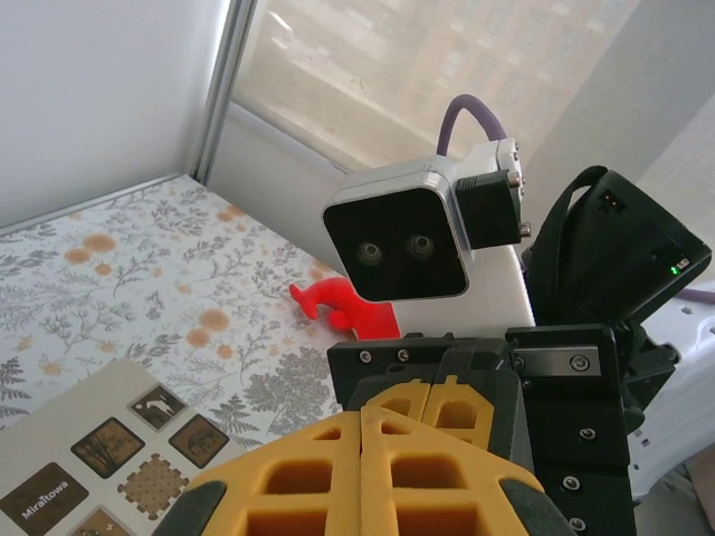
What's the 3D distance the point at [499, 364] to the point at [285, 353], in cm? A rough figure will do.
Roughly 51 centimeters.
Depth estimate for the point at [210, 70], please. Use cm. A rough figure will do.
Roughly 79 centimeters.
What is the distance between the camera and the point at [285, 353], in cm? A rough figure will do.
Depth: 61 centimeters.
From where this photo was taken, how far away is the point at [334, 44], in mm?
780 millimeters or so.
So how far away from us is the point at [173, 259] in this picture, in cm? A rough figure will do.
It's 66 centimeters away.
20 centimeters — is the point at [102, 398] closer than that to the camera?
no
